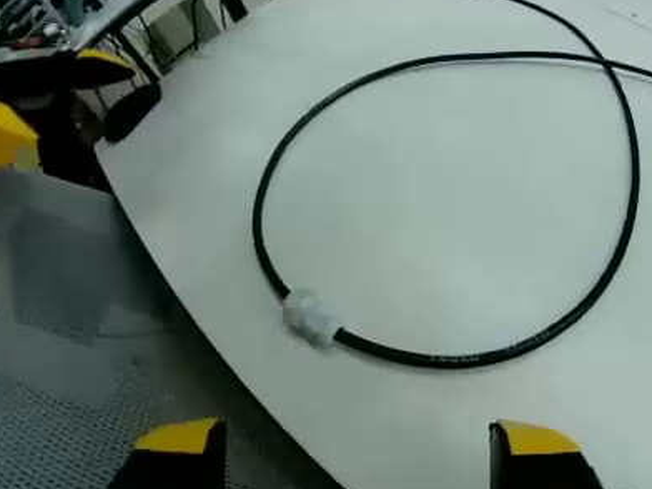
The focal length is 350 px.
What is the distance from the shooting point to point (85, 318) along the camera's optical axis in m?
0.199

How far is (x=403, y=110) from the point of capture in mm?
248

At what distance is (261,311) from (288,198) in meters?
0.081

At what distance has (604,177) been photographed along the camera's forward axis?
17.1 cm

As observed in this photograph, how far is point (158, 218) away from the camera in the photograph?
28.2 centimetres

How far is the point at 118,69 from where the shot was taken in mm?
198

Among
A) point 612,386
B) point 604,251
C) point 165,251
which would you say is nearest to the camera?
point 612,386

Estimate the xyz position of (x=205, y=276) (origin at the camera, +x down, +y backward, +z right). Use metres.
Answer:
(0.021, -0.232, -0.083)

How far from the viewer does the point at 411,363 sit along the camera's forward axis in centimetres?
15.9

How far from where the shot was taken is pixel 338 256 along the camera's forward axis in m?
0.204

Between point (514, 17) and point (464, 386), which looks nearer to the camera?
point (464, 386)

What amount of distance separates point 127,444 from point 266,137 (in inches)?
9.71

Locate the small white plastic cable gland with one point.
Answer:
(306, 315)

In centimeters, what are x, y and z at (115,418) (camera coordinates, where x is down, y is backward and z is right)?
(9.5, -15.7, -12.4)

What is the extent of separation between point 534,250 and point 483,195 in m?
0.046

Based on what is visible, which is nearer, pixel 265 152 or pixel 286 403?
pixel 286 403

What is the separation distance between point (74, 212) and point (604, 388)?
430mm

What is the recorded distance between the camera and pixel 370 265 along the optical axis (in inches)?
7.69
